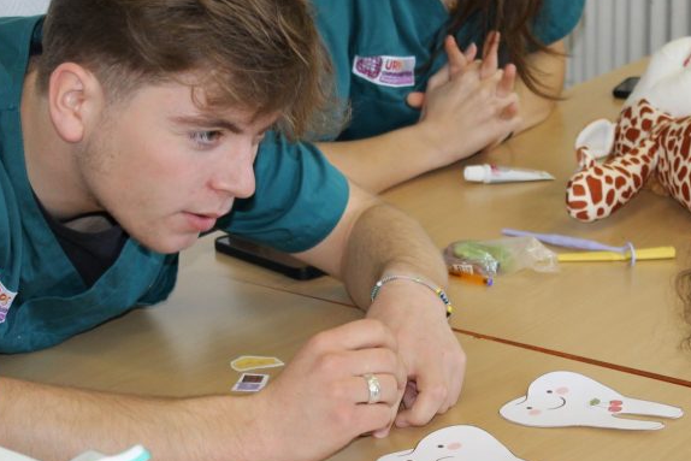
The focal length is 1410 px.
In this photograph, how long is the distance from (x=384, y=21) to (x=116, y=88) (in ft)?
2.85

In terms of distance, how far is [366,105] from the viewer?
226 centimetres

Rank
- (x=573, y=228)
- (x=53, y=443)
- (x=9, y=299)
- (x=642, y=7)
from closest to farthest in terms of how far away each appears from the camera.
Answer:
(x=53, y=443) < (x=9, y=299) < (x=573, y=228) < (x=642, y=7)

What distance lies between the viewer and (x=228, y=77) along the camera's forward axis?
4.51 ft

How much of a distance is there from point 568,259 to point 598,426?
1.55ft

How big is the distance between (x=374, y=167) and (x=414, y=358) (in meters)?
0.70

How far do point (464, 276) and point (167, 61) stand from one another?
585 millimetres

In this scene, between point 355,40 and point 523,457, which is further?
point 355,40

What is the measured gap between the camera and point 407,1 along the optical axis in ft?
7.34

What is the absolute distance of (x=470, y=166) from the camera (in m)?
2.17

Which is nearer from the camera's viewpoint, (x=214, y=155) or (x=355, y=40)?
(x=214, y=155)

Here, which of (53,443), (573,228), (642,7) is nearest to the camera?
(53,443)

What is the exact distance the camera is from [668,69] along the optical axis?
2278 mm

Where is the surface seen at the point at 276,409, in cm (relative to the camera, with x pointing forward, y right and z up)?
(134, -7, -17)

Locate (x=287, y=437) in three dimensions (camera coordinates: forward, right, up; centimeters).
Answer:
(132, -5, -19)

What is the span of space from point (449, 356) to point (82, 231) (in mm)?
457

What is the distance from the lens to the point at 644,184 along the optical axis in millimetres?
2035

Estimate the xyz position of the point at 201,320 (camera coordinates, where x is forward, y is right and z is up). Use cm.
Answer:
(173, -18, -11)

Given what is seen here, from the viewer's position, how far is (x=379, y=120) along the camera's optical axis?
7.51ft

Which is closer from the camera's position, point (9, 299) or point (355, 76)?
point (9, 299)

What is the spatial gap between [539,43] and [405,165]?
0.42m

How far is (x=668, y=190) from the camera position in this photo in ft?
6.46

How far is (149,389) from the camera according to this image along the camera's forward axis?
154cm
